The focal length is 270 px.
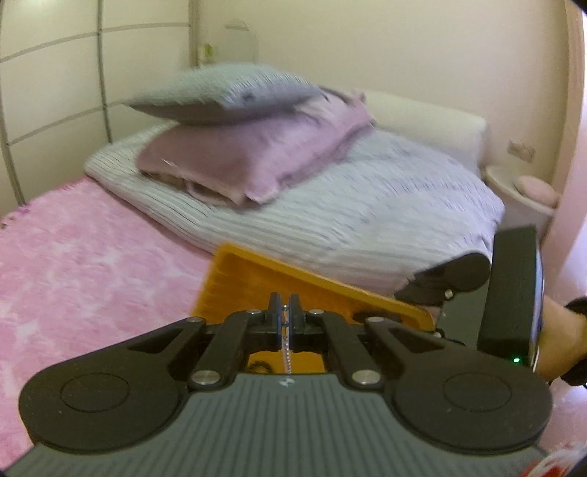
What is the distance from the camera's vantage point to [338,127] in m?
0.82

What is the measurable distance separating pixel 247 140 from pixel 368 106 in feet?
3.48

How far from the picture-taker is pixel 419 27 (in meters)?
1.07

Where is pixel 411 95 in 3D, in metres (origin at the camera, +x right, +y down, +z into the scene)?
(0.711, -0.779, 1.302)

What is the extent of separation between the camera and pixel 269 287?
37.0 cm

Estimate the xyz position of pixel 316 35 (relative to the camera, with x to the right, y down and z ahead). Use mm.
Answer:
(196, -1284, 1440)

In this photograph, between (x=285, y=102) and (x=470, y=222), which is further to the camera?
(x=285, y=102)

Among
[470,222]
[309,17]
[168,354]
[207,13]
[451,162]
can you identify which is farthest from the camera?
[207,13]

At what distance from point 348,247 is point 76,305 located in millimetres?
549

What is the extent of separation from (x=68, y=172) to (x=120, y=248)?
168.1cm

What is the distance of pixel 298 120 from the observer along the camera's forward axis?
2.276ft

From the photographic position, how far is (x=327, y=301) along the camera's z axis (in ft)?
1.05

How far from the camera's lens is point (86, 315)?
41.2 centimetres

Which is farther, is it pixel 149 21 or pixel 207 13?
pixel 207 13

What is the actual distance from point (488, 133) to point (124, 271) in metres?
1.68

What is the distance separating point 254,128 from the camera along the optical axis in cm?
58.9

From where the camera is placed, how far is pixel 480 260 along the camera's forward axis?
0.650 feet
